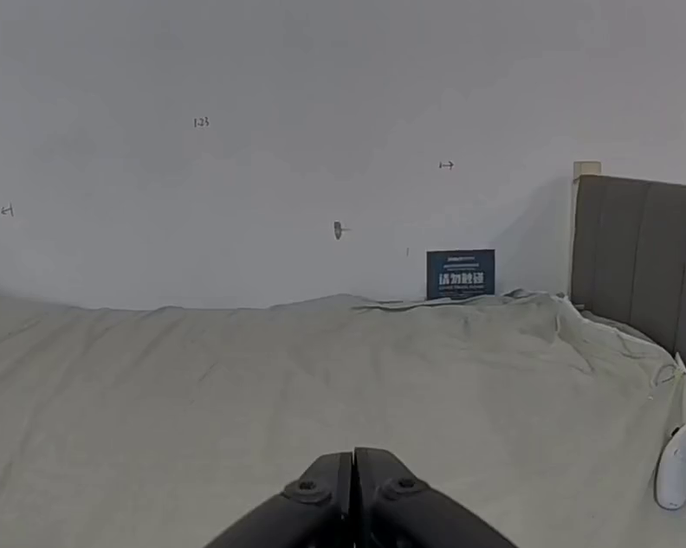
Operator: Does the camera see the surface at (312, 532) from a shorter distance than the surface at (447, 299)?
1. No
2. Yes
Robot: 2
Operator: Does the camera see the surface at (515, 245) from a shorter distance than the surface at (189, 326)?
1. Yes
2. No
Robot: 2
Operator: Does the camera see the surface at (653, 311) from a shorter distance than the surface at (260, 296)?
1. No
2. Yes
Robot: 2
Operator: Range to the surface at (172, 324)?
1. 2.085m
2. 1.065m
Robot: 2
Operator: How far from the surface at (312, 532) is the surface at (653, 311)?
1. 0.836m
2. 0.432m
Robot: 1
